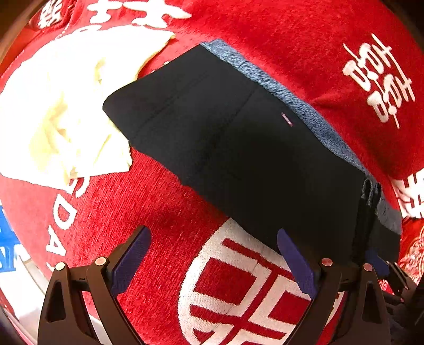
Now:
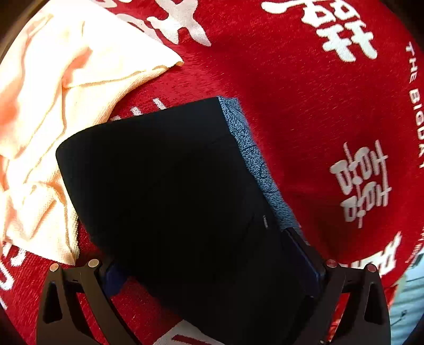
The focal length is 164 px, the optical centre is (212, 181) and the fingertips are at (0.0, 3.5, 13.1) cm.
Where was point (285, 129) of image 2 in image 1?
[283, 49]
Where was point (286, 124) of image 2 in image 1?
[281, 44]
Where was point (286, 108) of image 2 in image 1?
[273, 32]
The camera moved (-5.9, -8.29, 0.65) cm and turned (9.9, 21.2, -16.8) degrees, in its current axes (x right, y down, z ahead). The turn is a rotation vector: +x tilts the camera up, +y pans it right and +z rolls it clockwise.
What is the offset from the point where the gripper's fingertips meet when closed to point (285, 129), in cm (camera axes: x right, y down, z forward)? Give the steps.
Same point in image 1: (283, 49)
Lens distortion: too large to triangulate
Estimated depth ≈ 30.1 cm
Right of the camera ≈ 15.0 cm
Down from the camera ≈ -10.5 cm
Offset = (right, down, depth) − fingertips = (15.0, -10.5, 30.1) − (0.0, 3.5, 13.1) = (15.0, -14.0, 17.0) cm
Would closing now pinch that exact spot? no
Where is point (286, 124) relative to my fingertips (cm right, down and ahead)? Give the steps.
Same point in image 1: (281, 44)
Lens distortion: too large to triangulate
Estimated depth ≈ 29.3 cm
Right of the camera ≈ 15.0 cm
Down from the camera ≈ -11.4 cm
Offset = (right, down, depth) − fingertips = (15.0, -11.4, 29.3) − (0.0, 3.5, 13.1) = (15.0, -14.9, 16.2) cm
Would closing now pinch that exact spot? no
